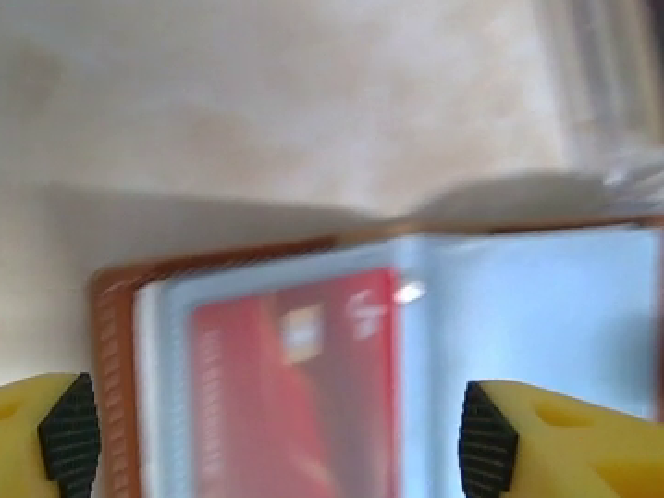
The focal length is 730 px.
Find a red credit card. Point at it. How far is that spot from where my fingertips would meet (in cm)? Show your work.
Where the fingertips would meet: at (280, 412), depth ~ 9.4 cm
Red credit card: at (293, 363), depth ~ 16.1 cm
Forward = object depth - fingertip depth = 16.1 - 9.4 = 6.7 cm
Right of the fingertips ~ 0.3 cm
Down from the fingertips ~ 1.4 cm
Straight-line distance = sqrt(forward**2 + right**2 + down**2) = sqrt(6.7**2 + 0.3**2 + 1.4**2) = 6.9 cm
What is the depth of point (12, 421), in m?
0.076
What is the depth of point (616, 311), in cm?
19.2
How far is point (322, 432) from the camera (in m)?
0.164
